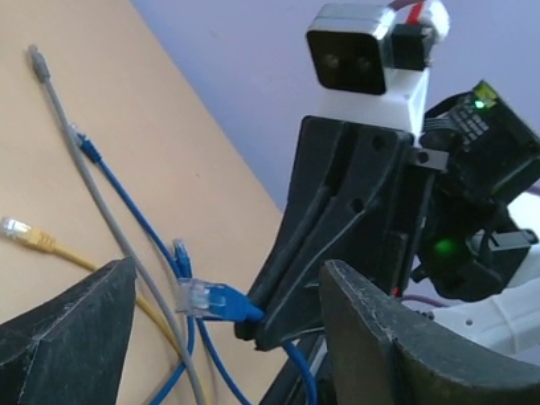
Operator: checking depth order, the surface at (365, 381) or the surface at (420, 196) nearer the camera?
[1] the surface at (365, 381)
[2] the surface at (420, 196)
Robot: [1] the surface at (365, 381)
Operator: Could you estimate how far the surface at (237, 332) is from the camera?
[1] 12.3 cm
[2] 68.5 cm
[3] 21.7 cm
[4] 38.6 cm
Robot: [3] 21.7 cm
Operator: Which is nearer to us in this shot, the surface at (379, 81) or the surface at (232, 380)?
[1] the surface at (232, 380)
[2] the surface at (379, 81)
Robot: [2] the surface at (379, 81)
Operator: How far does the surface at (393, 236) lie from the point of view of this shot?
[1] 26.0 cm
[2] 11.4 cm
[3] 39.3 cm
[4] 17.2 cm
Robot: [1] 26.0 cm
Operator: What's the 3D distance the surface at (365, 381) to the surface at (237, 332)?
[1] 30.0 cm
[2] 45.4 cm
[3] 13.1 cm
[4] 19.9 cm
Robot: [3] 13.1 cm
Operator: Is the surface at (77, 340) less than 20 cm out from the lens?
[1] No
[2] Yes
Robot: [2] Yes
